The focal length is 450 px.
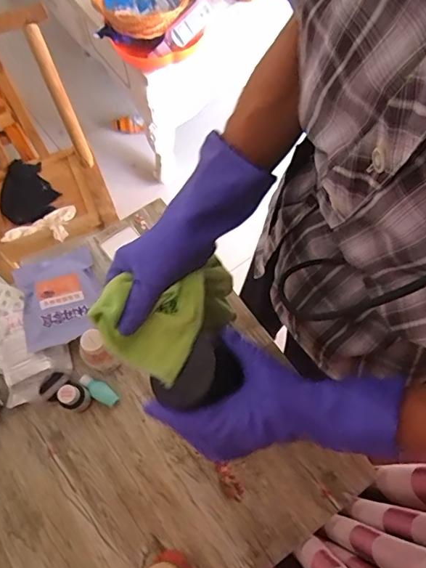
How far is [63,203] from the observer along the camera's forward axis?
1.278m

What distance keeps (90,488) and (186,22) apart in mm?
1094

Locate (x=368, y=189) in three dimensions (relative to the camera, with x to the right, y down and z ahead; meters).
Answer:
(0.101, -0.061, 0.293)

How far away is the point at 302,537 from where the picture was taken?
73.0 centimetres

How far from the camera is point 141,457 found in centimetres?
77.6

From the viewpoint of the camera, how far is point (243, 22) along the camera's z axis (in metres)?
1.386

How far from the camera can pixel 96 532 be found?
73.2cm

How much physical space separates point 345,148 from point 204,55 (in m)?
1.197

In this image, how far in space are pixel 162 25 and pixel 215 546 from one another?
117.4 centimetres

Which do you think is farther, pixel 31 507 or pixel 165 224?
pixel 31 507

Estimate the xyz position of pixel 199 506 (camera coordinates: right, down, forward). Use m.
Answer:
(-0.024, 0.388, 0.759)

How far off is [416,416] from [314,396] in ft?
0.289

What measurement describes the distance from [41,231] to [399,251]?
1.109m

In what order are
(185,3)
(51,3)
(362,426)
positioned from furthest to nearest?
(51,3) > (185,3) > (362,426)

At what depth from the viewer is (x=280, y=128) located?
0.457m

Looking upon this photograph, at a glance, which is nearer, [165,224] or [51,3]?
[165,224]

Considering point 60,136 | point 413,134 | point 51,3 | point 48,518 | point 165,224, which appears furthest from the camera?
point 60,136

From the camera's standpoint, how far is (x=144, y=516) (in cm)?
73.8

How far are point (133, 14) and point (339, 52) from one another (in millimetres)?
1040

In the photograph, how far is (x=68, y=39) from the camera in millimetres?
1784

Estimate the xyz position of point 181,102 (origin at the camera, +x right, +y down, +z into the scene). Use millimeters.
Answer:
(-97, -560, 1408)

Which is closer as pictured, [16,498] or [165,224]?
[165,224]

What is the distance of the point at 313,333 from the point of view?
520 mm
